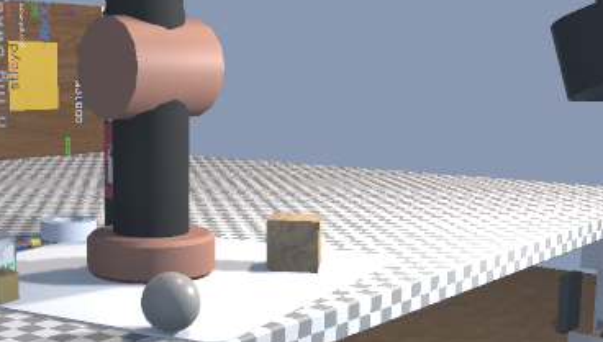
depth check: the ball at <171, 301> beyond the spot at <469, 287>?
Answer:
No
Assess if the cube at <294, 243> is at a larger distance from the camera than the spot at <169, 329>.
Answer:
Yes
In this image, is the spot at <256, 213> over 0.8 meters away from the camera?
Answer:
Yes
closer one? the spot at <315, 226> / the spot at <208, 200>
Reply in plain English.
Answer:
Comparing how far the spot at <315, 226> and the spot at <208, 200> are from the camera, the nearer is the spot at <315, 226>.
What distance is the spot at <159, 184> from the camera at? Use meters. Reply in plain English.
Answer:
In this image, the depth of the spot at <159, 184> is roughly 0.764 meters.
